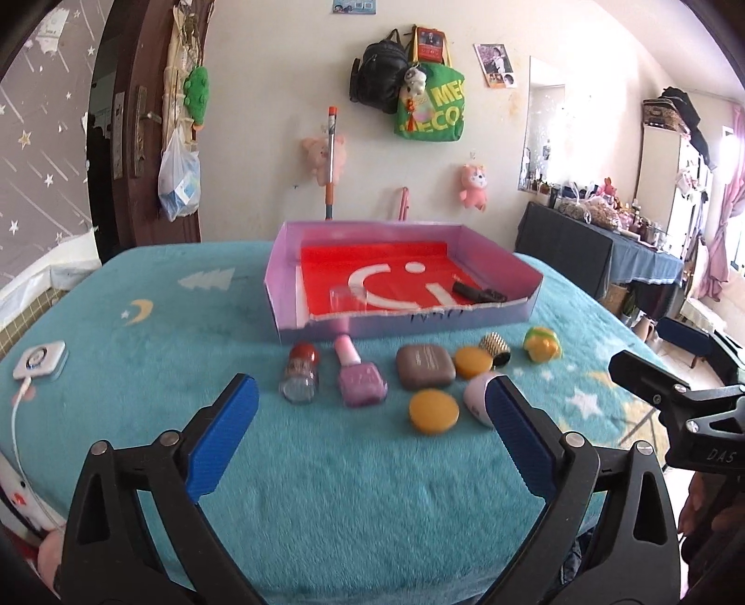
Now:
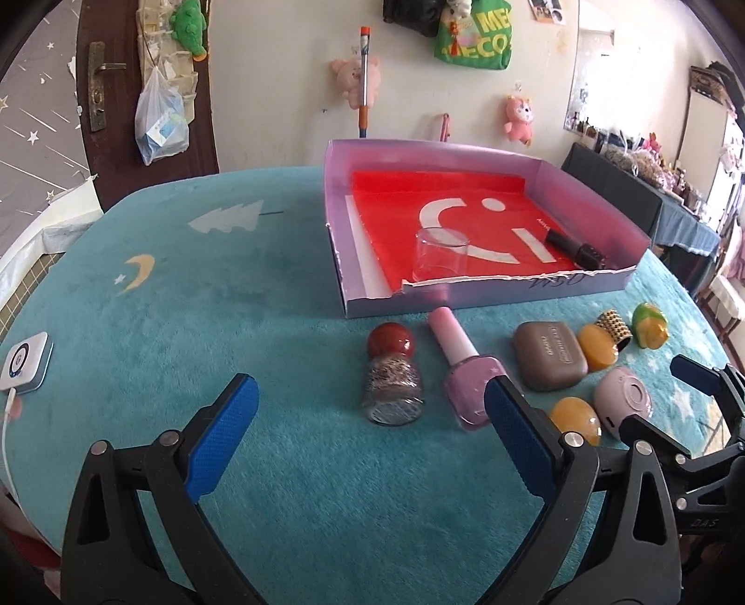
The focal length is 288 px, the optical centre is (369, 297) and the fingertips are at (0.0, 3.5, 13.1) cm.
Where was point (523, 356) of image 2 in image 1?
[399, 366]
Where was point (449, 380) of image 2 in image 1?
[339, 378]
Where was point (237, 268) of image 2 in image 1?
[214, 314]
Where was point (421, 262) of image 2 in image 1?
[334, 309]
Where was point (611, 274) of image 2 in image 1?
[496, 308]
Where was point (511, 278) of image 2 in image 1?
[389, 314]
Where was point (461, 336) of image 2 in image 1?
[351, 352]
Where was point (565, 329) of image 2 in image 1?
[440, 348]
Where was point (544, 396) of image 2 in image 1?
[416, 393]
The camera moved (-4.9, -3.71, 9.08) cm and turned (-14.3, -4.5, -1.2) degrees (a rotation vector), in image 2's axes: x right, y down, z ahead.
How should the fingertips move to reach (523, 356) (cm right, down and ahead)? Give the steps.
Same point in image 1: (399, 366)
Lens distortion: too large to triangulate
Depth ~ 15.3 cm
Right of the camera ~ 9.2 cm
Down from the camera ~ 3.6 cm
From the fingertips = (right, down, depth) - fingertips = (9.2, 3.6, 15.3) - (0.0, 3.5, 13.1) = (9.2, 0.1, 2.2) cm
Would closing now pinch that exact spot? no
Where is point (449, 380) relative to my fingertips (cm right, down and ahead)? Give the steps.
Same point in image 1: (339, 378)
Lens distortion: too large to triangulate
Depth ~ 14.0 cm
Right of the camera ~ 4.1 cm
Down from the camera ~ 4.3 cm
From the fingertips = (right, down, depth) - fingertips = (4.1, 4.3, 14.0) - (0.0, 3.5, 13.1) = (4.1, 0.8, 0.9) cm
Would closing now pinch that exact spot? maybe
